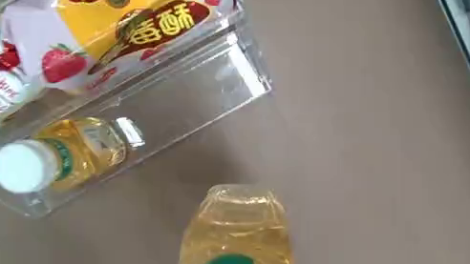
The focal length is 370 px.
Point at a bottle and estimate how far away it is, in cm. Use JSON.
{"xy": [71, 152], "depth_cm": 32.4}
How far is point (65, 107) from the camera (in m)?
0.344
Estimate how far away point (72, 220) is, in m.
0.448
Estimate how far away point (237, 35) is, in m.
0.420
